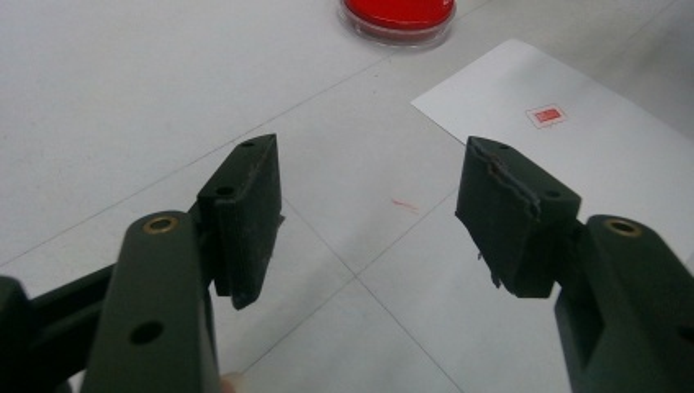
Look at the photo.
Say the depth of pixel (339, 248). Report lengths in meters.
0.151 m
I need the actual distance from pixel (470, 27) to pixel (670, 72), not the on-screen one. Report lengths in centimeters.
13.5 cm
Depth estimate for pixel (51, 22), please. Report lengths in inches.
8.6 in
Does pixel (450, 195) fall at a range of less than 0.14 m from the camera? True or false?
false
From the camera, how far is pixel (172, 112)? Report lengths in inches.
7.3 in
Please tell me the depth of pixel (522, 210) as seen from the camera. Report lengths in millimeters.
77 mm
